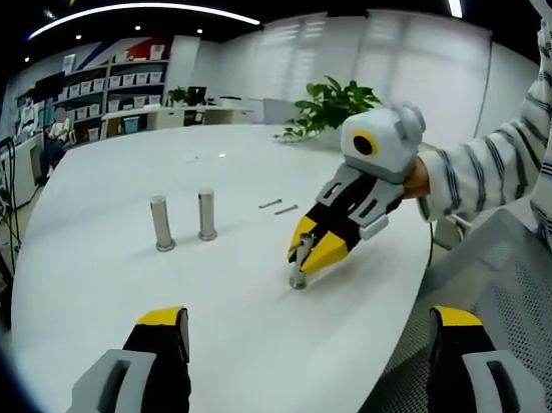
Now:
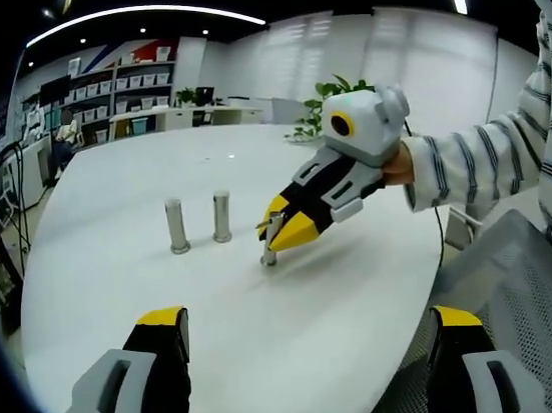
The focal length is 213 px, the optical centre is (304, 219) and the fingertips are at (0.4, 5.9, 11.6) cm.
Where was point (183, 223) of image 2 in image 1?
[168, 220]
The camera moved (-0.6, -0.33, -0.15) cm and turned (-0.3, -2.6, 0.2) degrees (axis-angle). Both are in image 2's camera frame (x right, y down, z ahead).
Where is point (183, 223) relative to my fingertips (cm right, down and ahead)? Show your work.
Same point in image 1: (168, 220)
Lens distortion: too large to triangulate
Depth: about 22.3 cm
Right of the camera: about -14.4 cm
Down from the camera: about 0.5 cm
Offset = (right, down, depth) - fingertips = (-14.4, 0.5, 22.3) - (0.4, 5.9, 11.6) = (-14.8, -5.4, 10.7) cm
Would the fingertips close on that exact spot? no
